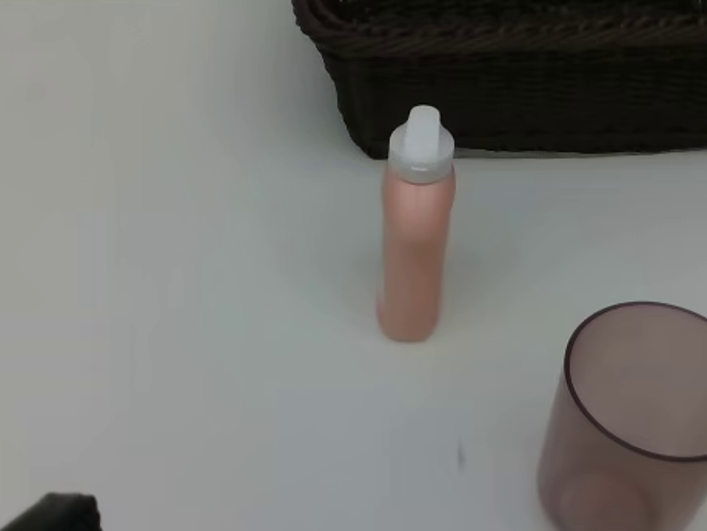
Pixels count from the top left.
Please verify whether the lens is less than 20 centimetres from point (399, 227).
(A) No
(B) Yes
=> A
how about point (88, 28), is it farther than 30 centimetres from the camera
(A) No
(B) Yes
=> B
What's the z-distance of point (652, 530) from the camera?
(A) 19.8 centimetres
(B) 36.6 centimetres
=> B
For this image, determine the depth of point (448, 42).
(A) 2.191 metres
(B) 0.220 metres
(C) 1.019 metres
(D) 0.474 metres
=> D
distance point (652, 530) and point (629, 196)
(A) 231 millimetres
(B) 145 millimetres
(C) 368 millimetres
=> A
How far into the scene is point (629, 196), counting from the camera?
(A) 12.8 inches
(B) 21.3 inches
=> B
